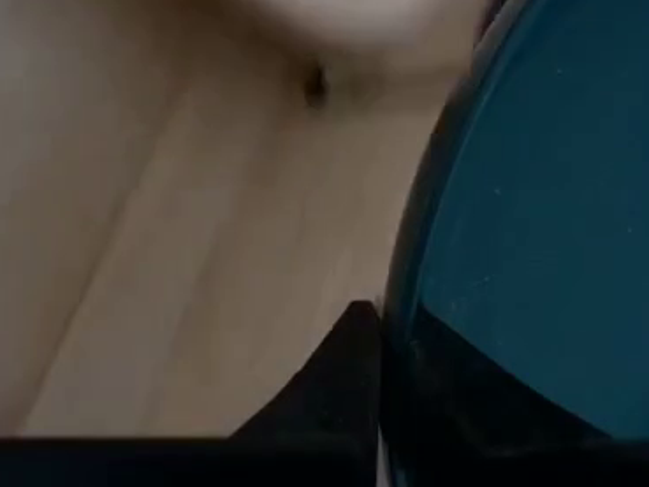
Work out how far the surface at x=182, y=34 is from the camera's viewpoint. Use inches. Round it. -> 10 in
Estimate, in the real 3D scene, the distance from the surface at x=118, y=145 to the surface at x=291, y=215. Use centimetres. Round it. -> 11 cm
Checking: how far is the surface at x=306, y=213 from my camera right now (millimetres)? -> 328 mm
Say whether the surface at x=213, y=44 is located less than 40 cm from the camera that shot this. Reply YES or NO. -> YES
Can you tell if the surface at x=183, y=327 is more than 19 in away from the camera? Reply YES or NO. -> NO
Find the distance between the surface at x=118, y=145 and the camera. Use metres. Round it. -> 0.25 m
